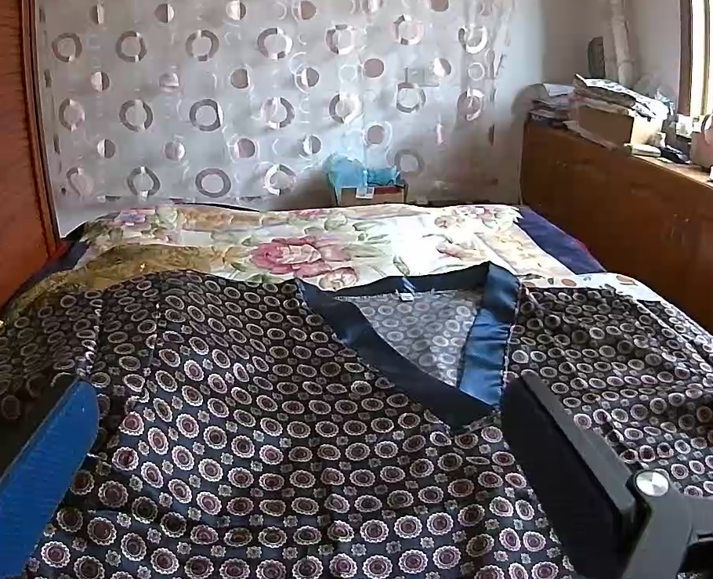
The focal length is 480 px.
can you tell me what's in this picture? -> a dark patterned garment with a blue v-neck is spread out on a bed with a floral cover, with a gripper's jaws at the edges and a cluttered wooden cabinet to the right.
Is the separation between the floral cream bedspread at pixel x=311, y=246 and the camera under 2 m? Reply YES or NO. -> YES
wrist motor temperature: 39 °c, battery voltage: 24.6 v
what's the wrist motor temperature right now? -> the wrist motor is at 39 °c.
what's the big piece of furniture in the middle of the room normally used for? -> sleeping on
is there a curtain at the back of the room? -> yes, there's a pale curtain at the back.
